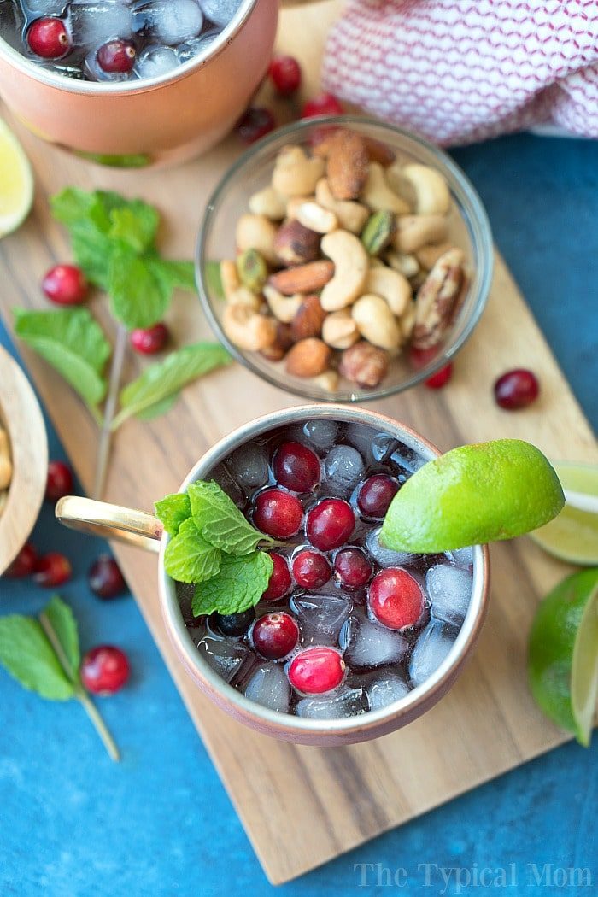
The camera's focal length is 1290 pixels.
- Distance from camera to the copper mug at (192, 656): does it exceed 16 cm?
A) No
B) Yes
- B
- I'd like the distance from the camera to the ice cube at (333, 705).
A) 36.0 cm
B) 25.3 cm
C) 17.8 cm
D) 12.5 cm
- A
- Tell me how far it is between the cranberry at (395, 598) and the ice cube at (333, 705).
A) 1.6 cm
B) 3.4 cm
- B
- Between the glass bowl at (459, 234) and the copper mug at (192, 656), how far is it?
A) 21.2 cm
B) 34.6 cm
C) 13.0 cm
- A
